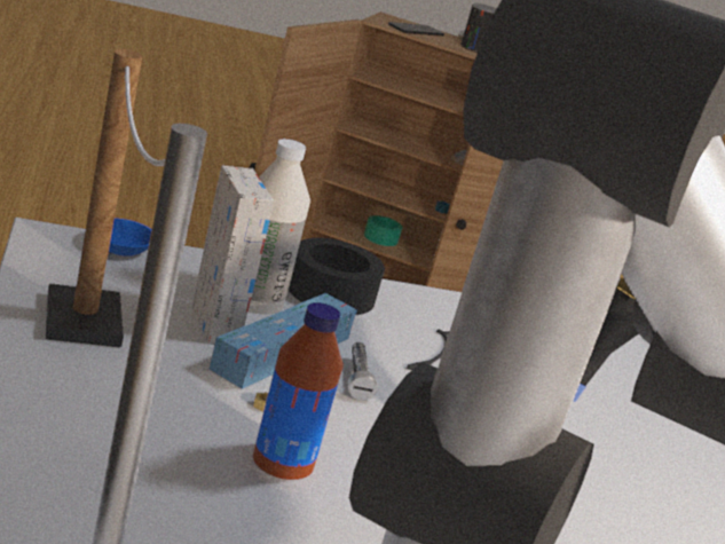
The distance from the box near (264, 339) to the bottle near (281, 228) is 14.9 cm.
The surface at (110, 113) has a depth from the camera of 106.5 cm.
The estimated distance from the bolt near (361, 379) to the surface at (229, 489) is 22.8 cm.
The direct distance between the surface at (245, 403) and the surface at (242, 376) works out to 3.1 cm.
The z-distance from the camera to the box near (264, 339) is 114.5 cm.
